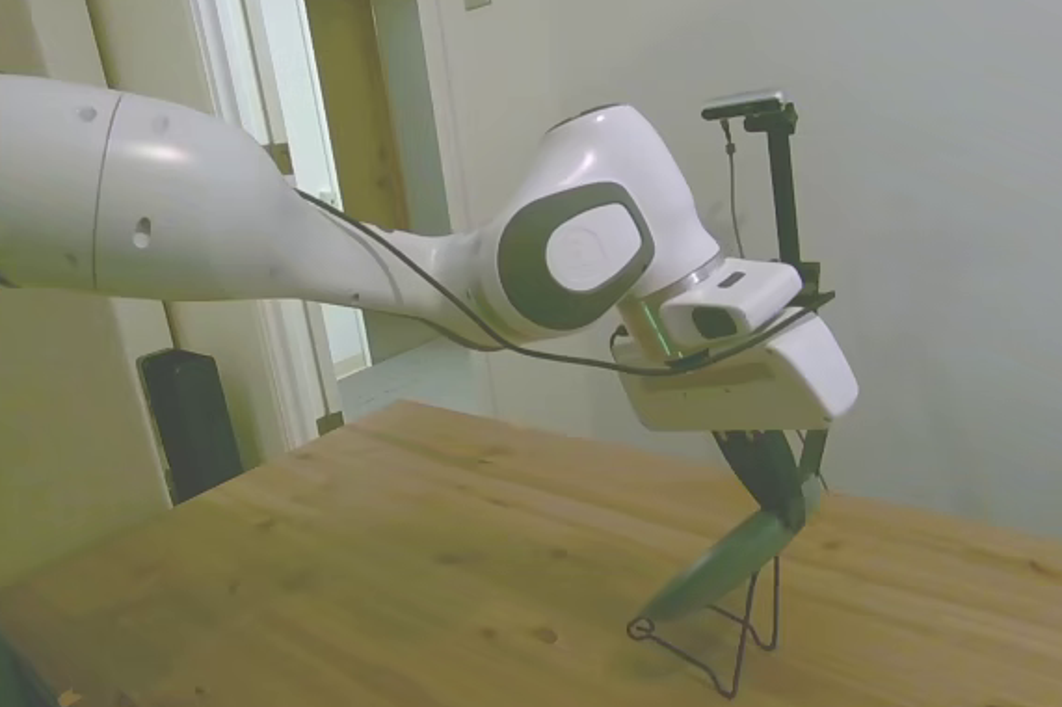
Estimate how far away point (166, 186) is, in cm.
36.1
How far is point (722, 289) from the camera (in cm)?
48.1
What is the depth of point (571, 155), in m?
0.480
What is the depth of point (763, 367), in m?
0.483
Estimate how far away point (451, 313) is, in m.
0.538
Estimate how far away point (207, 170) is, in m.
0.372
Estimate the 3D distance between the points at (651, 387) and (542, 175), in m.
0.208
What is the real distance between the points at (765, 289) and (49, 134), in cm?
40.3
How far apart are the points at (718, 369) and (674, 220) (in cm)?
11.1
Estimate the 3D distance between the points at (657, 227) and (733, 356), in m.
0.101
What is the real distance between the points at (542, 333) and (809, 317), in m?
0.171
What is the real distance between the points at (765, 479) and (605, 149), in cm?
27.1
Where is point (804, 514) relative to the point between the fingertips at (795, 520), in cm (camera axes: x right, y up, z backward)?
0.4, 0.6, 0.7
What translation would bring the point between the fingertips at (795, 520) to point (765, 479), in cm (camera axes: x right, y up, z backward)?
-2.8, 3.5, 1.5
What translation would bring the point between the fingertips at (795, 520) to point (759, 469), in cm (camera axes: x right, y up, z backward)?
-3.2, 4.2, 1.5
